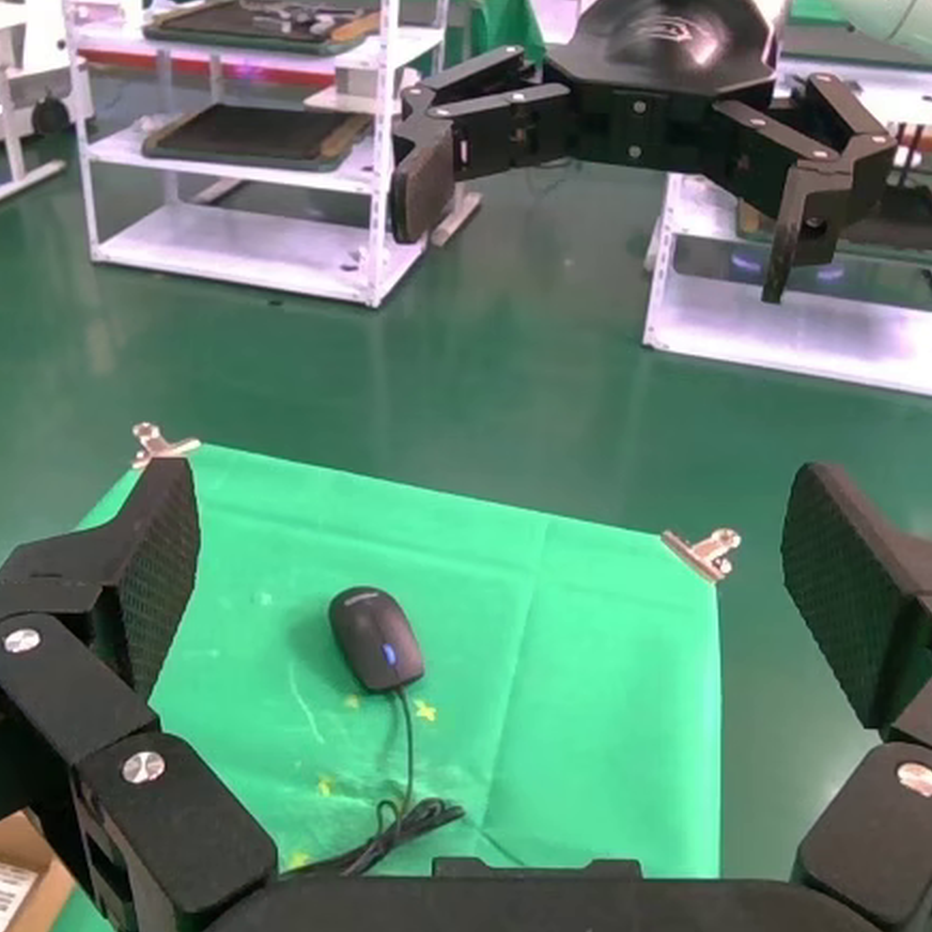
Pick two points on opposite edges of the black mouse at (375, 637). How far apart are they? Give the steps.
Physical size ~ 5.3 cm
Edges: (345, 653), (406, 622)
Apparent size = sqrt((406 - 345)**2 + (653 - 622)**2) = 68 px
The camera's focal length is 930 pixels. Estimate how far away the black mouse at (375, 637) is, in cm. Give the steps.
Depth = focal length * physical size / apparent size = 930 * 5.3 / 68 = 72.5 cm
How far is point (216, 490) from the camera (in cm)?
92.0
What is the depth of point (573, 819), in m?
0.634
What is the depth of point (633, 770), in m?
0.673
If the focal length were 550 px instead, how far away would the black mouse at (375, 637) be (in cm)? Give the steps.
Depth = focal length * physical size / apparent size = 550 * 5.3 / 68 = 42.9 cm
